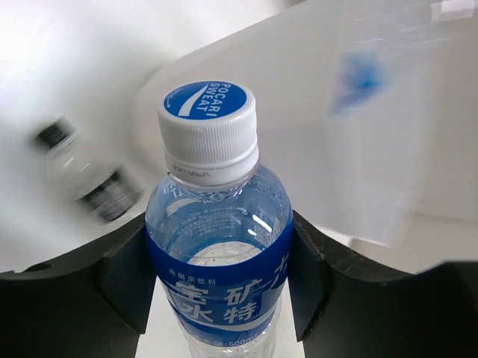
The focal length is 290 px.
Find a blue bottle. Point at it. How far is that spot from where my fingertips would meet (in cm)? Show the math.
Where the fingertips would meet: at (222, 214), depth: about 14.9 cm
Blue bottle: at (219, 212), depth: about 9.4 cm
Ahead = object depth - fingertip depth = 9.4 - 14.9 = -5.5 cm
Right of the fingertips: about 0.1 cm
Down from the fingertips: about -0.7 cm
Total distance = sqrt(ahead^2 + right^2 + down^2) = sqrt((-5.5)^2 + 0.1^2 + (-0.7)^2) = 5.5 cm
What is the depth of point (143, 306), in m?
0.116
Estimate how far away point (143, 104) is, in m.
0.356
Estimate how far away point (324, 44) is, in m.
0.194
